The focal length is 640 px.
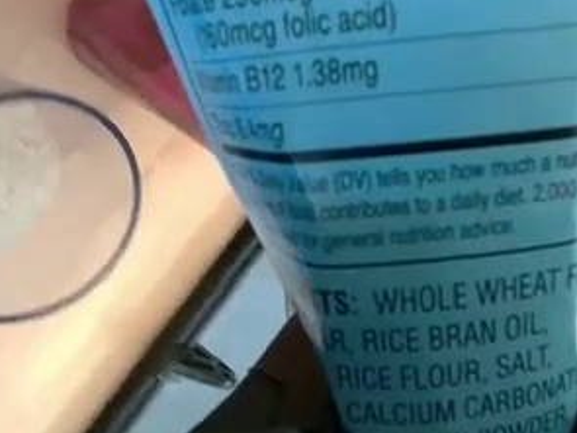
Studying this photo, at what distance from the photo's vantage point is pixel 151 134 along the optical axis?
428mm

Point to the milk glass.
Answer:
(10,206)

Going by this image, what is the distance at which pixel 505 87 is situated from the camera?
55mm

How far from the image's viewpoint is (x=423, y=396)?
2.52 inches

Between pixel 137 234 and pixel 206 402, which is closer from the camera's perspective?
pixel 137 234

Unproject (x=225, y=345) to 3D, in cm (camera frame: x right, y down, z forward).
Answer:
(-4.9, 10.4, 51.8)

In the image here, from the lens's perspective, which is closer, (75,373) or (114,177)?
(114,177)

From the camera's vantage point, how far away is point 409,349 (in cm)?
6.3

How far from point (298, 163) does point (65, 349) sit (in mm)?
426

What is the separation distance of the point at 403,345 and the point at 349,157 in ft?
0.065

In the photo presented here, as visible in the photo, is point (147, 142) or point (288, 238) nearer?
point (288, 238)

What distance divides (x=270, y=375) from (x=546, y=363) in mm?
30

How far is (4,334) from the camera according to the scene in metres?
0.413

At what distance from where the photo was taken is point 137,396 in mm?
487

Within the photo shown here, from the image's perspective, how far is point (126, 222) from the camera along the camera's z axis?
0.871 feet

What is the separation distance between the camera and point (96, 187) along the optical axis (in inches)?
10.78

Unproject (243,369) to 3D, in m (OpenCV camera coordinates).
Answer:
(-0.036, 0.129, 0.542)

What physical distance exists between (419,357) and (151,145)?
38.7cm
